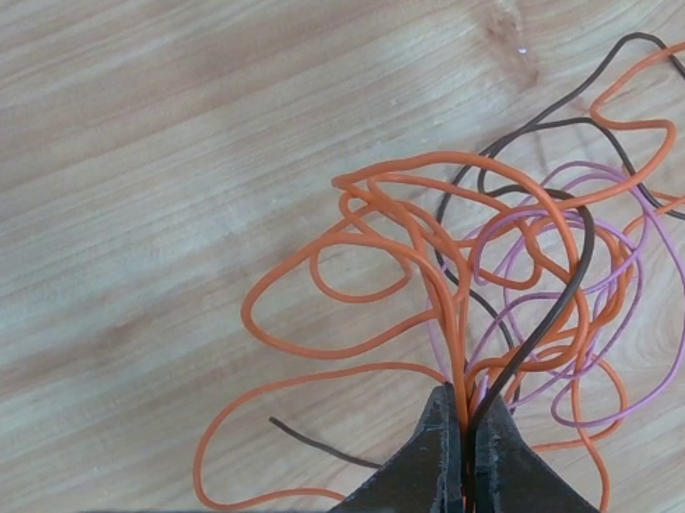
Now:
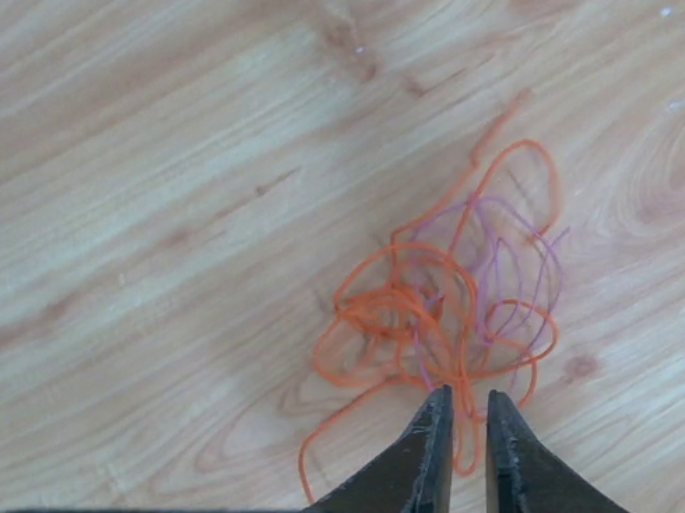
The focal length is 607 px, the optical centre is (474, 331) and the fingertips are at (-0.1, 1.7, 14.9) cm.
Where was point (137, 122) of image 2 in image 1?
[249, 106]
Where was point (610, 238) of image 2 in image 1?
out of view
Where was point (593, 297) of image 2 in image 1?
out of view
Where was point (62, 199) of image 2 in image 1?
[141, 194]
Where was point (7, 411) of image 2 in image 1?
[40, 460]
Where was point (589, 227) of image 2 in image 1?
out of view
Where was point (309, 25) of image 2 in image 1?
[470, 14]
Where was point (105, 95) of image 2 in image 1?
[212, 68]
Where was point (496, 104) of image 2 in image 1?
[662, 133]
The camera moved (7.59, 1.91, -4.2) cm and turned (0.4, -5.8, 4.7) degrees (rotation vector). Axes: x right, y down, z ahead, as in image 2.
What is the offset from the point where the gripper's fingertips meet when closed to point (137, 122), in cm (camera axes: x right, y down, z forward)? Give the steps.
Match in image 1: (249, 106)
Lens distortion: small
With the camera's turn undone = (249, 106) rotated by (-0.4, 5.8, -4.7) degrees = (300, 134)
Disparity in x = 300 - 137 = 163 px
Pixels from centre = 300 - 474 = -174 px
Depth = (focal length * move right - pixels from centre * move ahead) / disparity = (607 * 7.59 - (-174) * (-4.2)) / 163 = (4607.13 - 730.8) / 163 = 3876.33 / 163 = 23.8 cm
Right of the camera ≈ -13.4 cm
Down from the camera ≈ -8.3 cm
From the fingertips = (right, down, depth) - fingertips = (-13.4, -8.3, 23.8) - (-0.1, 1.7, 14.9) = (-13.3, -10.0, 8.9) cm
Would closing now pinch that exact spot? no
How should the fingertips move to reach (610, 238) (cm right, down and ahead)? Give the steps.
Match in image 1: out of view, so can't triangulate
Depth ≈ 27.3 cm
Right of the camera = (x - centre x) * depth / focal length = (610 - 474) * 27.3 / 607 = 6.1 cm
Down from the camera = (y - centre y) * depth / focal length = (238 - 331) * 27.3 / 607 = -4.2 cm
From the fingertips = (right, down, depth) - fingertips = (6.1, -4.2, 27.3) - (-0.1, 1.7, 14.9) = (6.2, -5.9, 12.4) cm
Would closing now pinch that exact spot? no
